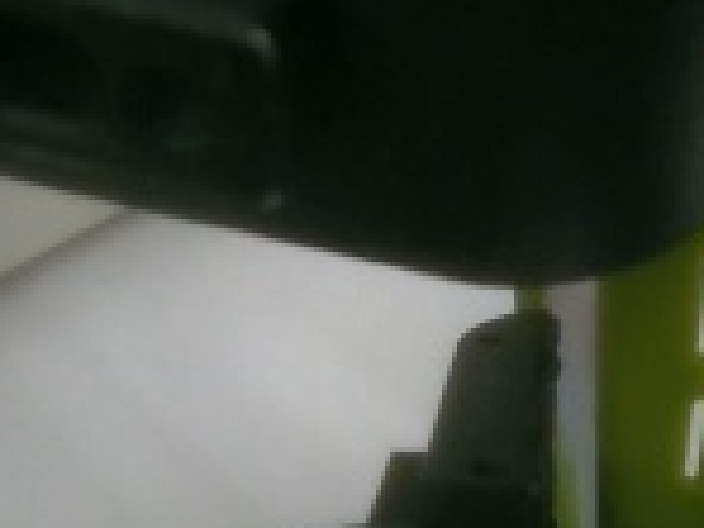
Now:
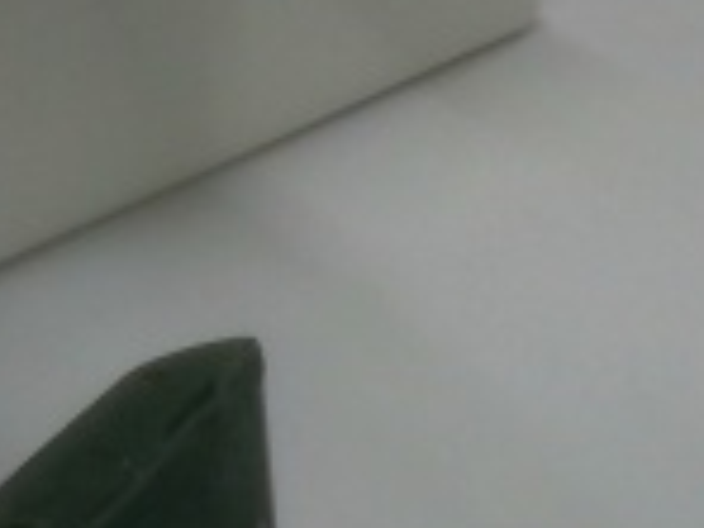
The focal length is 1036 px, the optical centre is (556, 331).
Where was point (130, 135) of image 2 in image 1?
hidden
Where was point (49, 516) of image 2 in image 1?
on the gripper
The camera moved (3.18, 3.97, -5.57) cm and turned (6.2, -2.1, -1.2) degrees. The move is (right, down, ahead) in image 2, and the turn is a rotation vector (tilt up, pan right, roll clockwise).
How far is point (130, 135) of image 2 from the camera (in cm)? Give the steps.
Same point in image 1: hidden, so can't triangulate
Depth by eye ≈ 32.8 cm
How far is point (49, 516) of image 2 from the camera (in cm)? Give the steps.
Same point in image 1: it moves with the camera, so can't triangulate
Depth by eye ≈ 6.8 cm
